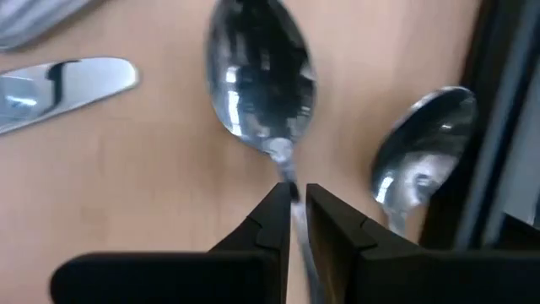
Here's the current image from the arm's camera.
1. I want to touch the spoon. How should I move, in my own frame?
Left: 0.014 metres; up: 0.045 metres; forward: 0.004 metres.
